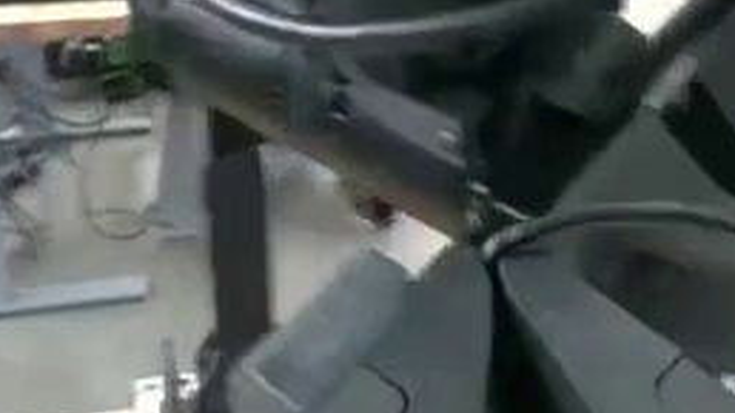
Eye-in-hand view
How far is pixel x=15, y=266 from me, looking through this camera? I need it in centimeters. 241.9 centimeters
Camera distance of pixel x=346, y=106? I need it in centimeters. 19.5 centimeters
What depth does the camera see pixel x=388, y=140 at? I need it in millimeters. 188 millimeters
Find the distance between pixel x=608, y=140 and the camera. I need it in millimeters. 174 millimeters
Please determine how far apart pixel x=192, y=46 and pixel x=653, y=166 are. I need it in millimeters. 120 millimeters
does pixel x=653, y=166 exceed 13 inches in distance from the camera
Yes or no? No
